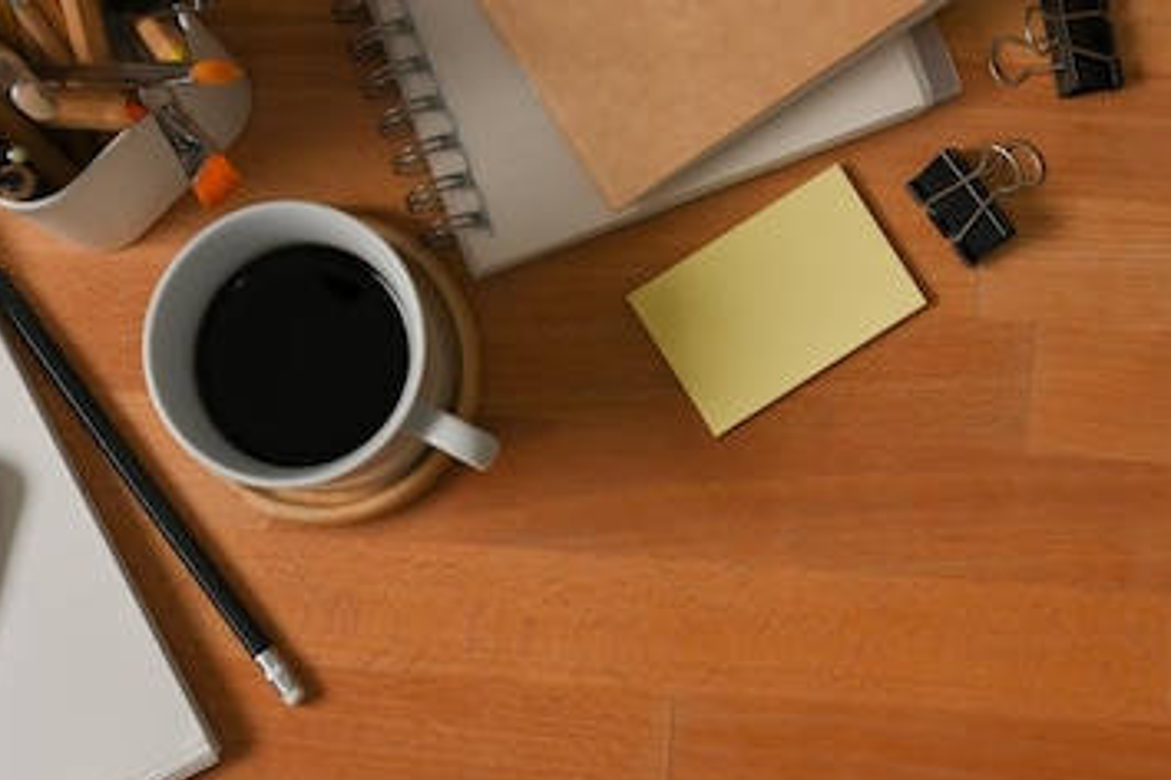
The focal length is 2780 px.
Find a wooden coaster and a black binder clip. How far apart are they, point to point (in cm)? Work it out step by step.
Wooden coaster: pixel (428, 461), depth ≈ 84.6 cm
Black binder clip: pixel (977, 196), depth ≈ 85.7 cm
Offset across the image ≈ 18.7 cm
Depth offset = 85.7 - 84.6 = 1.1 cm
Distance = sqrt(offset across the image^2 + depth offset^2) = sqrt(18.7^2 + 1.1^2) = 18.7 cm
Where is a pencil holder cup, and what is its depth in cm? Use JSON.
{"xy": [140, 166], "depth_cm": 83.1}
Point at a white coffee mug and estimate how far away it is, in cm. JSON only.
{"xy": [388, 428], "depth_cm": 79.4}
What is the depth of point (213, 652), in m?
0.860
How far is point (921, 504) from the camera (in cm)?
85.9
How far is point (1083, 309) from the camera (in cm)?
86.3
